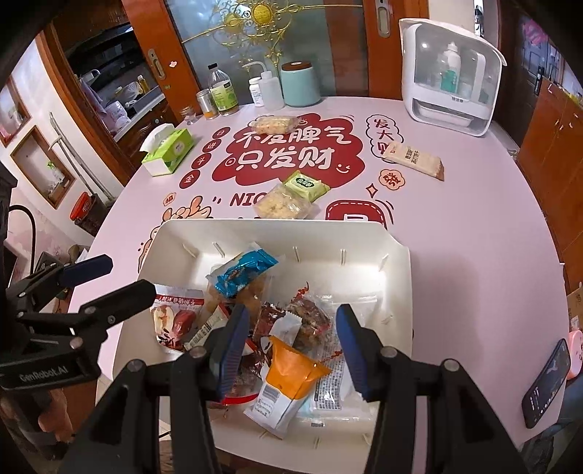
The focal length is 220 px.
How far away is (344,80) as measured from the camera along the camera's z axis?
0.566m

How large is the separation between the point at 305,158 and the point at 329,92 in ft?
1.386

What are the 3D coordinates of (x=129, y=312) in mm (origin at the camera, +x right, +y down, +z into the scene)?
(-93, 35, 99)

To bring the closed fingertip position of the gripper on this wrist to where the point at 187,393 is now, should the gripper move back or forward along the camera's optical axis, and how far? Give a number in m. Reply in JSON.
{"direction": "back", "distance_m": 0.074}

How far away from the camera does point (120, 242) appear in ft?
1.371

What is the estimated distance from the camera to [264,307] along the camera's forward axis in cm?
22.3

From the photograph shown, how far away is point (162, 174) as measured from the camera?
1.679 ft

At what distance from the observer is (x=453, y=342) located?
211 millimetres

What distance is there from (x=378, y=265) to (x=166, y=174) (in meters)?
0.556

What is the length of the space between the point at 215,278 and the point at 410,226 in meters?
0.284

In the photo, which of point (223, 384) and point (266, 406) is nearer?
point (223, 384)

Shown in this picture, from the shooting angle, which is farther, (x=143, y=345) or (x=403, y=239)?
(x=403, y=239)

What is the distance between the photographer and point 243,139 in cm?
51.1

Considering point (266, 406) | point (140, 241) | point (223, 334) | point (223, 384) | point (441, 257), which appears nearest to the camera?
point (223, 384)

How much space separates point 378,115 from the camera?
485 millimetres

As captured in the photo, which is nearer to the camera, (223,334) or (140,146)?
(223,334)

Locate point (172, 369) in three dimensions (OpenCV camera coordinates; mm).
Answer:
(-44, 44, 65)

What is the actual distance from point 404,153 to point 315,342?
385 mm

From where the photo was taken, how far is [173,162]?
0.495 metres

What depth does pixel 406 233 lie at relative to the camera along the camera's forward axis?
11.86 inches

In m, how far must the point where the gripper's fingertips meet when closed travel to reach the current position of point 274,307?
0.095

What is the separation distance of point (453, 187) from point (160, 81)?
1051mm

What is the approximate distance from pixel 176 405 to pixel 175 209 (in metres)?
0.450

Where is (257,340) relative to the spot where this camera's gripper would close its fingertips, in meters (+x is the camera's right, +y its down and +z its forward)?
(-0.036, 0.053, 0.079)

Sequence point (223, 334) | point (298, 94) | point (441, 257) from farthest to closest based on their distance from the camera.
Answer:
point (298, 94), point (441, 257), point (223, 334)

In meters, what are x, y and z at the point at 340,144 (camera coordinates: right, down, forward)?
(0.103, -0.229, 0.433)

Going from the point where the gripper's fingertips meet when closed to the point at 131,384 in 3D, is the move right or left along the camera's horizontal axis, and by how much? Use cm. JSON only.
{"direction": "left", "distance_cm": 5.8}
